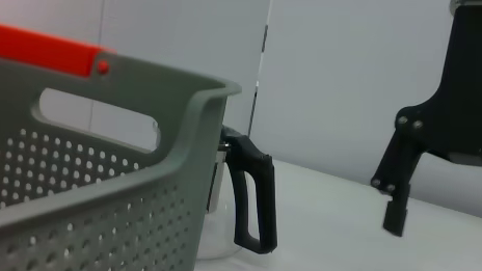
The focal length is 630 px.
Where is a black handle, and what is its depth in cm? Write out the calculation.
Location: (243, 157)
Endpoints: (245, 136), (260, 253)
Size in pixels = √((260 - 245)² + (253 - 136)²) = 118 px
Real size ≈ 10.9 cm
Distance from the camera = focal length · real size / size in pixels = 630 · 10.9 / 118 = 58.2 cm
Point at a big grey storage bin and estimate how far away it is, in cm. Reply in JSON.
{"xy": [77, 225], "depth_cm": 27.0}
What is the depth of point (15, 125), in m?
0.48
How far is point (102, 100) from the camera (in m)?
0.45
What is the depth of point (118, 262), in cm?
30.6
